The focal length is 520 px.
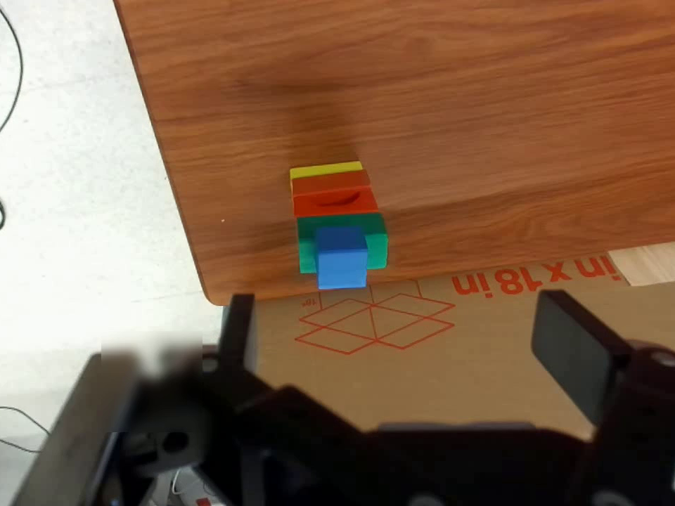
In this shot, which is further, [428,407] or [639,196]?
[639,196]

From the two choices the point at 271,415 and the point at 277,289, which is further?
the point at 277,289

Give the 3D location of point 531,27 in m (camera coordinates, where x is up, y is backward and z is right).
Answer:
(0.170, -0.398, 0.145)

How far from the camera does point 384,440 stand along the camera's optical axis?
9.1 centimetres

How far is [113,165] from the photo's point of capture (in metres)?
1.199

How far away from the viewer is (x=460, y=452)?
0.091 m

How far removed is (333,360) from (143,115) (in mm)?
907

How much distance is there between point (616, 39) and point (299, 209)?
0.912 ft

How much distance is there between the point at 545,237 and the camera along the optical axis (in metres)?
0.506

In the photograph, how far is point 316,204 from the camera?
379mm

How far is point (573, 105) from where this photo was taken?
43.5cm

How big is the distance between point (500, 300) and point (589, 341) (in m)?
0.375

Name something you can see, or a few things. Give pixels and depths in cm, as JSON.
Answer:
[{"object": "blue block", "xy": [342, 261], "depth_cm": 32.0}, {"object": "pale floor", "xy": [86, 211], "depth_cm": 126.1}]

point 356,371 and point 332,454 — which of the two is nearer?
point 332,454

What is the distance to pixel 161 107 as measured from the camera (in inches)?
15.79

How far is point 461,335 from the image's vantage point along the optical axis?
1.536 ft

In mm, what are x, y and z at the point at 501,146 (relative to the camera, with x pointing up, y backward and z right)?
(91, -449, 140)

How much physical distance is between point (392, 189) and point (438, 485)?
1.315 feet
